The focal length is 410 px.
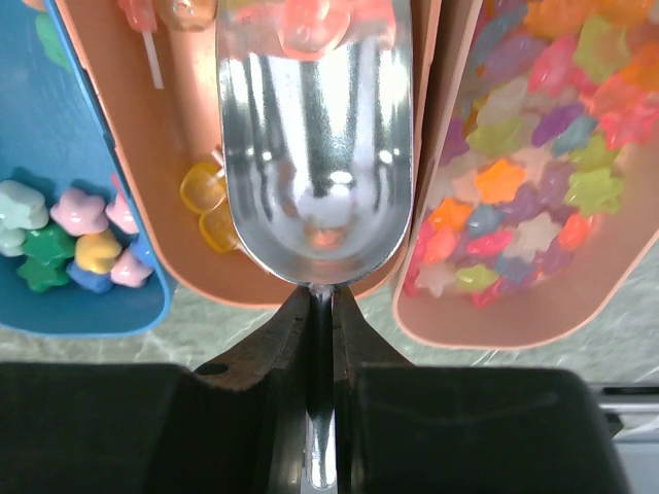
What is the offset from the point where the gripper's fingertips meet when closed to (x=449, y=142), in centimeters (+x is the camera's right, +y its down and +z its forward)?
(5.0, -6.0, 1.3)

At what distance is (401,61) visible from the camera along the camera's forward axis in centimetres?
11.4

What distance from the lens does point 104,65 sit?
12.1cm

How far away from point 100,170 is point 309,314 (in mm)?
130

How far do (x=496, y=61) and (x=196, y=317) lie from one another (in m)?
0.22

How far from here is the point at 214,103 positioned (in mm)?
160

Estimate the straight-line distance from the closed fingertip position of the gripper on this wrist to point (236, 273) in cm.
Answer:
6.1

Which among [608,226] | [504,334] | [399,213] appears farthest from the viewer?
[504,334]

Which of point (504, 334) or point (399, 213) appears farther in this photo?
point (504, 334)

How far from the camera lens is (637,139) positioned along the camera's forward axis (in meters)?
0.16

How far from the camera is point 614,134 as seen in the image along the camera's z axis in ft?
0.54

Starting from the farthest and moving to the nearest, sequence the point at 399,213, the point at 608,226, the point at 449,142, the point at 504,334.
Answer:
the point at 504,334 → the point at 608,226 → the point at 449,142 → the point at 399,213

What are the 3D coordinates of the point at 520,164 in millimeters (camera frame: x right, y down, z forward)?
(79, -35, 175)

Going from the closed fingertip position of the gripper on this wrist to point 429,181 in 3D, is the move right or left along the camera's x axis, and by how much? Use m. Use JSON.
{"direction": "right", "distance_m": 0.038}

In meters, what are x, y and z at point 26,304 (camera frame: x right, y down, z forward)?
(-0.157, 0.030, 0.202)

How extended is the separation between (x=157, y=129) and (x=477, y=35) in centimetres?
11.7

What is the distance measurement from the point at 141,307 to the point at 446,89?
176mm

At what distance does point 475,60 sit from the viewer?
13.6cm

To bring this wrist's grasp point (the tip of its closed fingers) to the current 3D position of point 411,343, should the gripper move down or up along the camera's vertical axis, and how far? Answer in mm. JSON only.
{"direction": "down", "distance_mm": 49}

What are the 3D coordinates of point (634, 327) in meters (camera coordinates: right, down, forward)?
(0.202, 0.056, 0.272)

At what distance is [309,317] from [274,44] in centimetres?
7.7

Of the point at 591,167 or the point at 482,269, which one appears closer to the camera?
the point at 591,167

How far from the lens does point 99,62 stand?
0.12 m

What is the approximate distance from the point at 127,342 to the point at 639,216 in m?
0.30

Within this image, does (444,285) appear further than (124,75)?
Yes

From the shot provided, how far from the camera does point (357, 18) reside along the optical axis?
110 millimetres

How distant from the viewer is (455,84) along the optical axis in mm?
122
